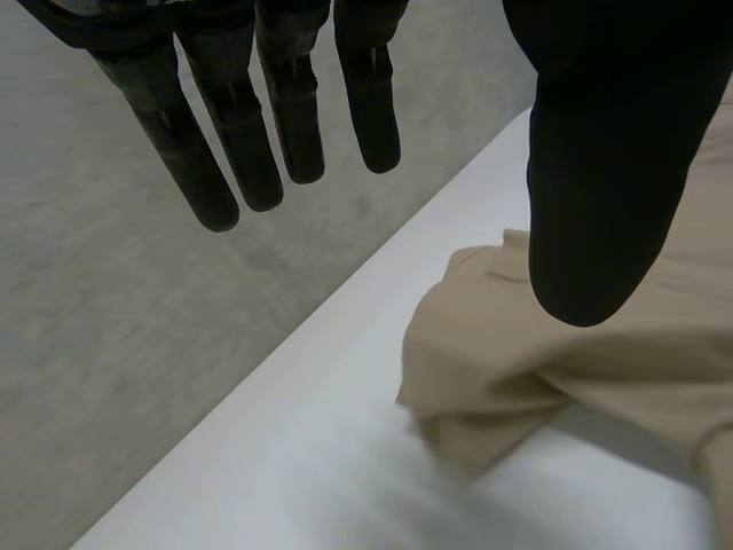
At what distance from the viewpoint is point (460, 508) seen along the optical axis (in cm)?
26.2

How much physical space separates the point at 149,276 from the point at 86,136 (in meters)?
0.18

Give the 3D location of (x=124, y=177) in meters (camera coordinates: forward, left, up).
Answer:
(0.543, 0.296, 0.124)

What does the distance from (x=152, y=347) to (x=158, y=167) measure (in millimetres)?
226

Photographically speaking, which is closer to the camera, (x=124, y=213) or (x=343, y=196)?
(x=124, y=213)

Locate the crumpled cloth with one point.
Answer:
[504,368]

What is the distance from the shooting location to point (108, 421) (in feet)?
1.74

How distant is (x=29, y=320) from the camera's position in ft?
1.62

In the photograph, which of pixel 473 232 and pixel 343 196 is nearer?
pixel 473 232

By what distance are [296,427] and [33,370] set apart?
1.030ft

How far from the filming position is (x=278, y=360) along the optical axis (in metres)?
0.59

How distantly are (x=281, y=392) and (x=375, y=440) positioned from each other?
0.20 meters

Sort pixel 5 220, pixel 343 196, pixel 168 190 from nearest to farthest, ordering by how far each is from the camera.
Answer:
pixel 5 220 < pixel 168 190 < pixel 343 196

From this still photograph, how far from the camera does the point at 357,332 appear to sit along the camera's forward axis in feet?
1.69

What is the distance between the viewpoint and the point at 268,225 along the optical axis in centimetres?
63.7

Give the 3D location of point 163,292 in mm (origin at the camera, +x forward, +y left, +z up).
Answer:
(564, 257, -17)

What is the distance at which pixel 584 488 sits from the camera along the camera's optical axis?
23.6cm

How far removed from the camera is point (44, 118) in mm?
503
